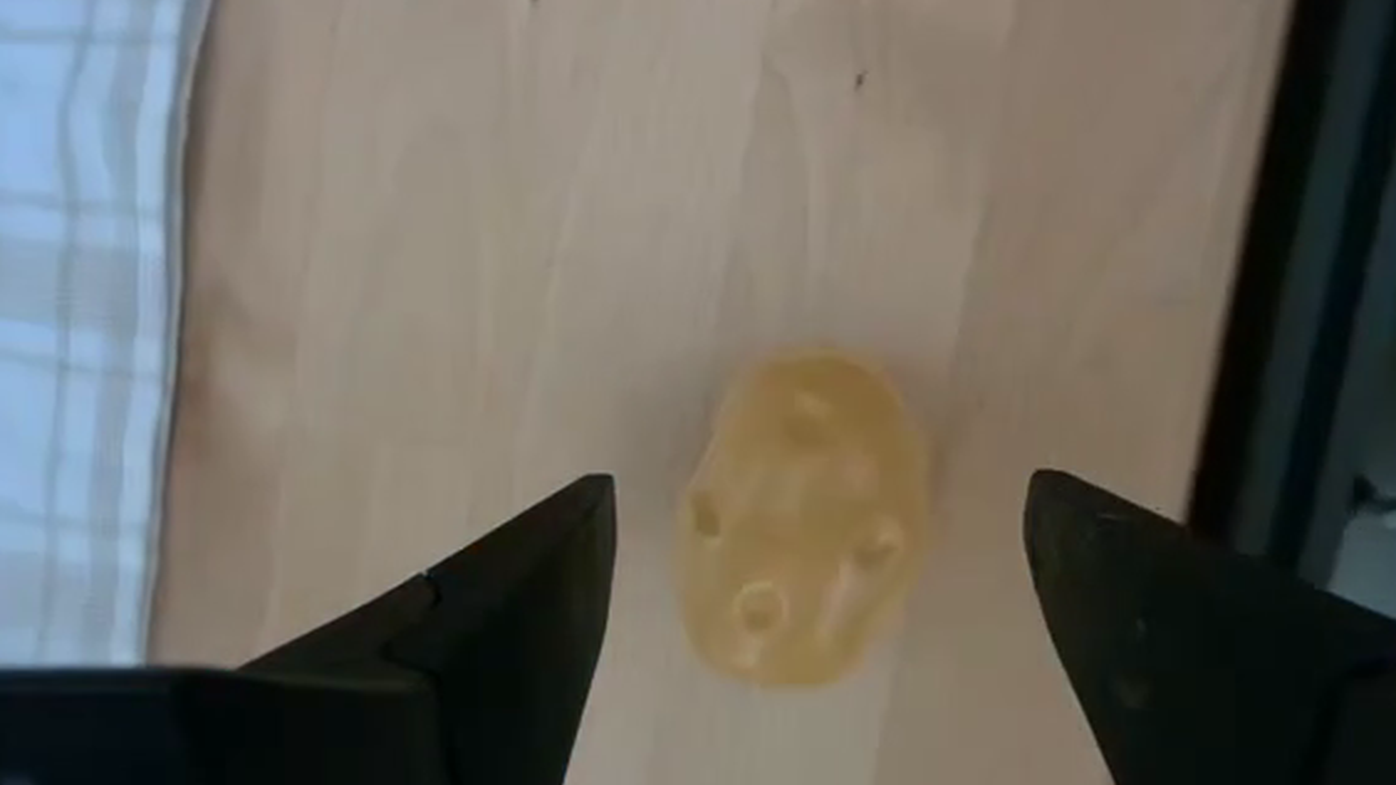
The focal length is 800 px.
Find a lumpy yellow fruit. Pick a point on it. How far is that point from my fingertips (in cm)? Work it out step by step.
Where the fingertips would meet: at (801, 510), depth ≈ 11.0 cm
Lumpy yellow fruit: at (805, 501), depth ≈ 12.6 cm
Ahead = object depth - fingertip depth = 12.6 - 11.0 = 1.6 cm
Right of the fingertips ≈ 0.2 cm
Down from the fingertips ≈ 0.2 cm
Straight-line distance = √(ahead² + right² + down²) = √(1.6² + 0.2² + 0.2²) = 1.6 cm
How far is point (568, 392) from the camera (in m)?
0.162
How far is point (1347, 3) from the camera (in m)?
0.135
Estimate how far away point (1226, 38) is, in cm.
14.3
